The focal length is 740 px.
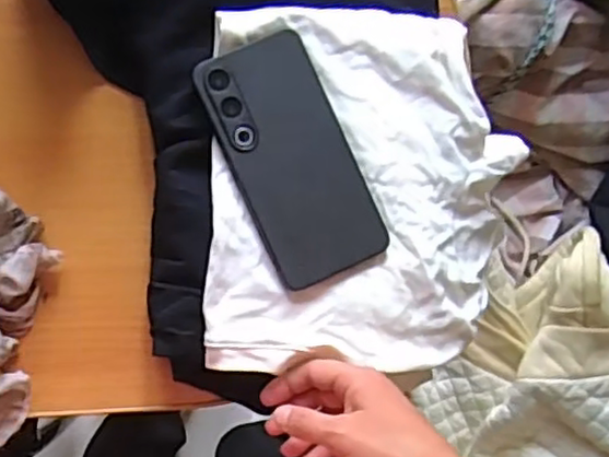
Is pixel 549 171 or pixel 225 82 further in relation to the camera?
pixel 549 171

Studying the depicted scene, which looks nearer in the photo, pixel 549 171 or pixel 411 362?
pixel 411 362

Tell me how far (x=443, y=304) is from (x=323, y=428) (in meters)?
0.134

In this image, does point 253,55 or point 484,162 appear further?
point 484,162

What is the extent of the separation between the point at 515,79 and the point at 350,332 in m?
0.417

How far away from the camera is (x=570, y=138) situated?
2.825ft

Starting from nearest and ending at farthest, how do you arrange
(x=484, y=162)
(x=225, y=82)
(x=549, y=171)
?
(x=225, y=82), (x=484, y=162), (x=549, y=171)

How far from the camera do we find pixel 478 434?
88.6 cm

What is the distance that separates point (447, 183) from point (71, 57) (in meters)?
0.282

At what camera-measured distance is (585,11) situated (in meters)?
0.786

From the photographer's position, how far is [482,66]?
789 mm

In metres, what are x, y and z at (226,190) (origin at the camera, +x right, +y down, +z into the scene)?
(-0.053, -0.025, 0.498)

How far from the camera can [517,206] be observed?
89.7 cm

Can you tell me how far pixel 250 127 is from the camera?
0.493 m

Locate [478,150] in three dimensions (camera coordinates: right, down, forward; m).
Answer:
(0.123, -0.055, 0.555)

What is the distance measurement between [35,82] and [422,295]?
0.314m

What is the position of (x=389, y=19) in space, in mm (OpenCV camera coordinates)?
(56, -141, 528)

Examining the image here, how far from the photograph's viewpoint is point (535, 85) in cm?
82.6

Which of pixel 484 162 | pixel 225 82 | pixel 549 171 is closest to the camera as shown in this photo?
pixel 225 82

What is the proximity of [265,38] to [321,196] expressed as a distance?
0.111m

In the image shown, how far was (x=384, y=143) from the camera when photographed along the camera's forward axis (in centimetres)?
51.8

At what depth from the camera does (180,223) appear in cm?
50.3

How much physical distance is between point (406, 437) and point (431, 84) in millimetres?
240
